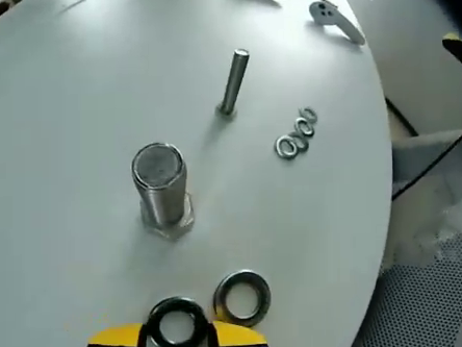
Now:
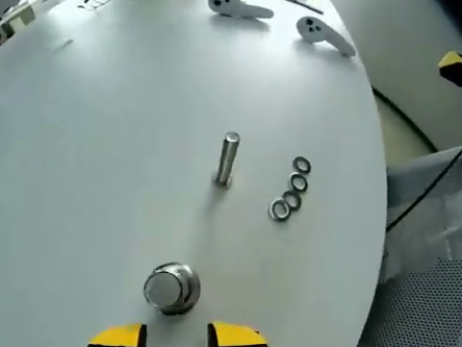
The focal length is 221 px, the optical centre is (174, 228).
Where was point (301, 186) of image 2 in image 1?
[308, 131]
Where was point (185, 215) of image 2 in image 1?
[186, 140]
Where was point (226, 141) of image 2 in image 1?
[235, 55]
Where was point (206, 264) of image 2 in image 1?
[206, 190]
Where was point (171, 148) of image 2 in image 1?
[175, 83]
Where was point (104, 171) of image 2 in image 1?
[103, 99]
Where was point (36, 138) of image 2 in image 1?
[38, 76]
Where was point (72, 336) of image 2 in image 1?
[42, 271]
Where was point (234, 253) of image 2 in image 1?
[238, 183]
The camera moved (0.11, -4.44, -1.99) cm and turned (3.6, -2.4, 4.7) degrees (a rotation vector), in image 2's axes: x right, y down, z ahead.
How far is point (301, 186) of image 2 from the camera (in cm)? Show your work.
Match in image 1: (308, 131)
Lens distortion: too large to triangulate
Estimated depth ≈ 17.2 cm
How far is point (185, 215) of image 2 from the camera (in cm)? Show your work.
Match in image 1: (186, 140)
Lens distortion: too large to triangulate
Estimated depth ≈ 17.4 cm
